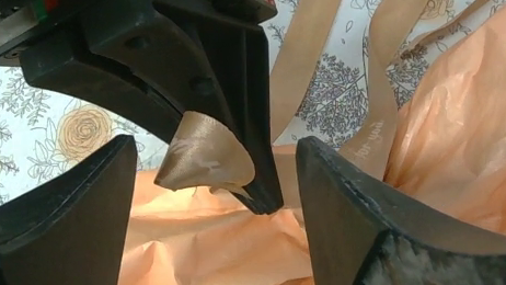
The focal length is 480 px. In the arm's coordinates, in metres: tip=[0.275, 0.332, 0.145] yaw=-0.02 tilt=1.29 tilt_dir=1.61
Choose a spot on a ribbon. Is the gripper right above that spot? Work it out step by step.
Ribbon: pixel (208, 160)
Where the gripper would land: (215, 146)
Offset right in the picture ~ -0.002 m
Offset up in the picture ~ -0.004 m
Picture right, in the arm's axes = (cos(yaw), sin(yaw)) = (cos(-0.02), sin(-0.02)) = (1.000, -0.020)
Picture up, in the arm's axes = (-sin(yaw), cos(yaw)) = (0.020, 1.000)
Move = offset right * picture right + offset up * picture up = -0.002 * (1.000, -0.020) + (-0.004) * (0.020, 1.000) = (-0.002, -0.004) m
Goal = tip + move = (0.275, 0.332) + (-0.002, -0.004) = (0.273, 0.328) m
Length of the move = sqrt((-0.002)**2 + (-0.004)**2) = 0.004 m
Lined up (within 0.02 m)? 0.004 < 0.02, so yes
